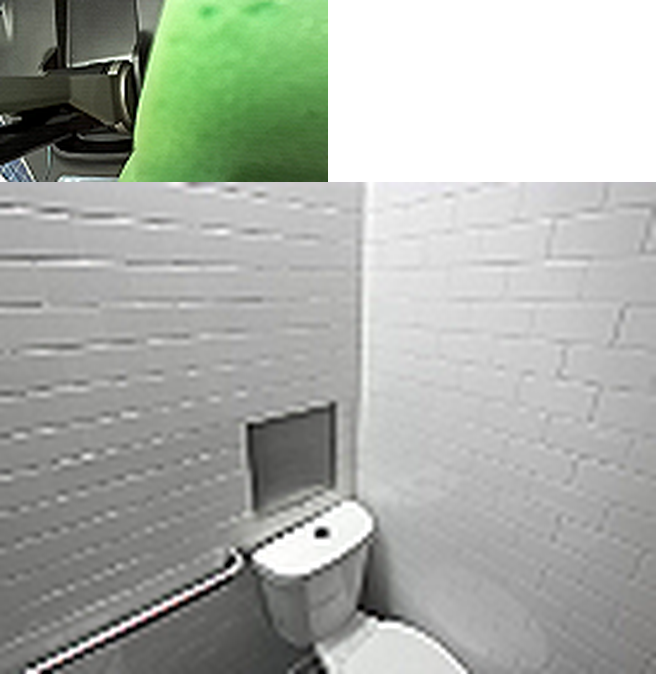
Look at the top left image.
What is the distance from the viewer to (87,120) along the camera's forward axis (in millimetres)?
247

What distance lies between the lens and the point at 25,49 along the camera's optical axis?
45.9 cm

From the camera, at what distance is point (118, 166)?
40.6 centimetres

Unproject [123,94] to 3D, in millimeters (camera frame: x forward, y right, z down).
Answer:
(310, -61, 5)

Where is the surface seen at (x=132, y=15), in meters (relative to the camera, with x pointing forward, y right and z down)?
(0.432, -0.065, -0.158)

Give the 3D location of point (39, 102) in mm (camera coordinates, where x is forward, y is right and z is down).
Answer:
(174, -108, 9)

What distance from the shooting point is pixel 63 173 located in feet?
1.418

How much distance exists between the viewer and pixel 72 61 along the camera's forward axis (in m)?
0.456

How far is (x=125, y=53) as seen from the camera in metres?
0.430

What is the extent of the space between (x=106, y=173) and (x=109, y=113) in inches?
7.46

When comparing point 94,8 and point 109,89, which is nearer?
point 109,89

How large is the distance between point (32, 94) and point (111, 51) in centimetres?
28.6

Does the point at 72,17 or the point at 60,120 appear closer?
the point at 60,120

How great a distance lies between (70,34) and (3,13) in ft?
0.583

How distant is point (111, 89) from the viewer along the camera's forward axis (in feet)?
0.958

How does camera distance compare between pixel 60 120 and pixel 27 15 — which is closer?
pixel 60 120

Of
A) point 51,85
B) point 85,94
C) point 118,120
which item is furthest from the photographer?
point 118,120

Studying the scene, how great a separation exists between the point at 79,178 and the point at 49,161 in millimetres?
81

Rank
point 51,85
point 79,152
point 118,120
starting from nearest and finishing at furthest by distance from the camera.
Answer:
1. point 51,85
2. point 118,120
3. point 79,152

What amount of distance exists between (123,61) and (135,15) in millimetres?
136

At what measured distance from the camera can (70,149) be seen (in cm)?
40.9

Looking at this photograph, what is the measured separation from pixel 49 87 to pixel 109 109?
10.7 centimetres

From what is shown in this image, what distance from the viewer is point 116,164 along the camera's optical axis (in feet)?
1.334
